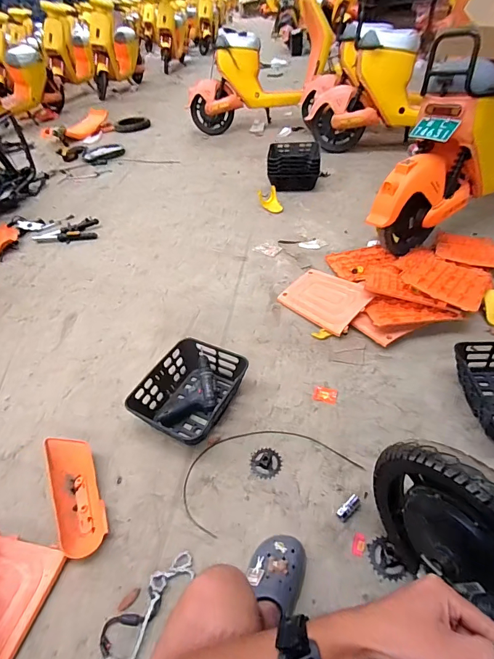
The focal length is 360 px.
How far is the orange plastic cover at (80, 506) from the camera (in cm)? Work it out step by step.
Edge pixels: (68, 439), (88, 557)
True size ≈ 31.5 cm
Size in pixels = √((88 - 68)² + (557 - 439)²) = 120 px
Depth = focal length · true size / size in pixels = 360 · 31.5 / 120 = 94.5 cm
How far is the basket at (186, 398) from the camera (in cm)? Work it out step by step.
Edge pixels: (214, 345), (160, 431)
True size ≈ 31.7 cm
Size in pixels = √((214 - 160)² + (431 - 345)²) = 102 px
Depth = focal length · true size / size in pixels = 360 · 31.7 / 102 = 111.9 cm
